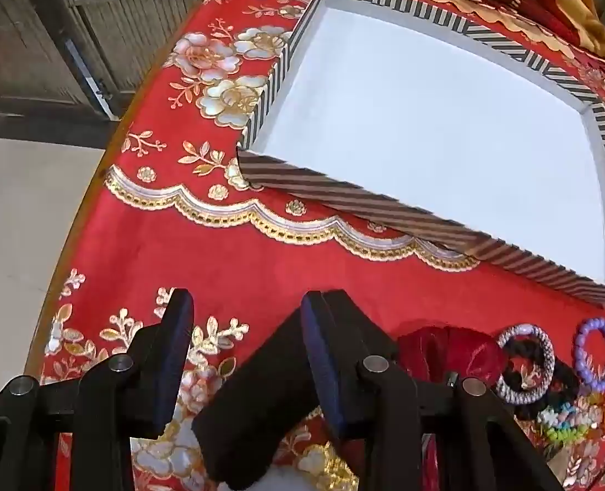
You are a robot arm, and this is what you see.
I want to know how far point x=80, y=218 is from point x=43, y=251. Measure in centimetres. -> 112.8
How far is point x=125, y=310 from where the picture was taken in centimetres? -> 17.9
Estimate how far point x=99, y=223 lies from point x=254, y=214 in the physical scene. Measure in centimetres. -> 9.9
Is point x=99, y=223 less than 40 centimetres out from the lens? -> Yes
Give me the depth of point x=394, y=179. Measure in centimetres. -> 21.9
